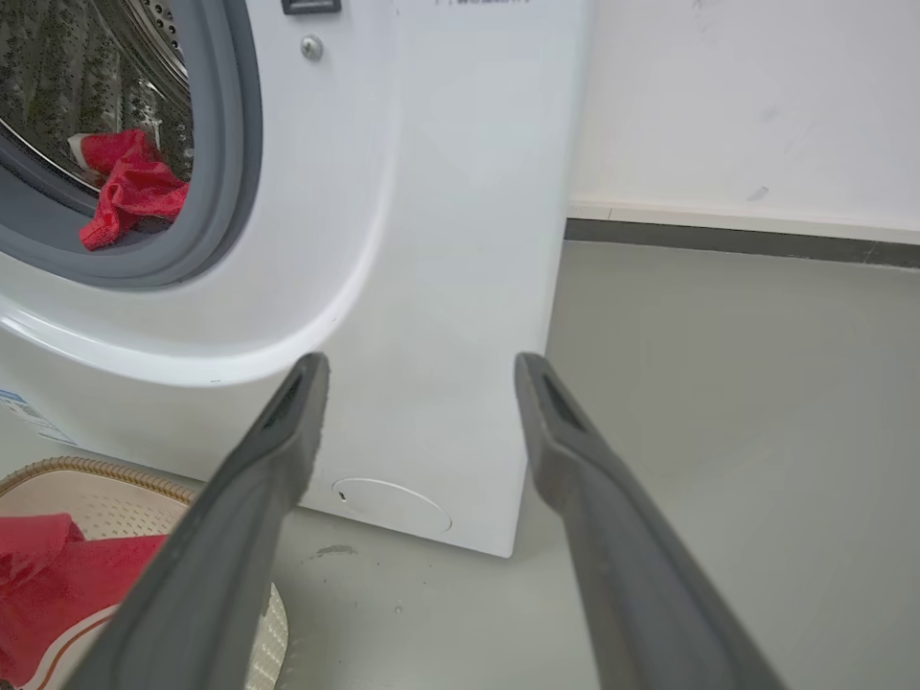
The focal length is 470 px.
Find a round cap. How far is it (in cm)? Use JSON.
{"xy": [393, 503], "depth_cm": 43.3}
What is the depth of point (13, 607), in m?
0.28
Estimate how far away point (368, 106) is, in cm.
19.2
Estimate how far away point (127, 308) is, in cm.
35.7
